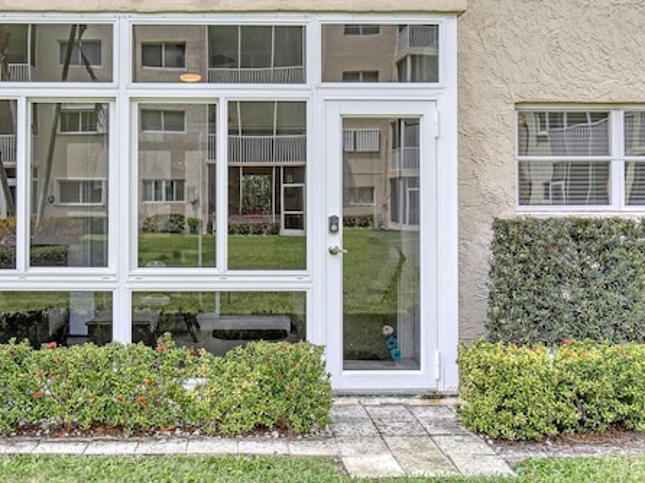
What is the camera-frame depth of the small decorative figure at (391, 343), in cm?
537.1
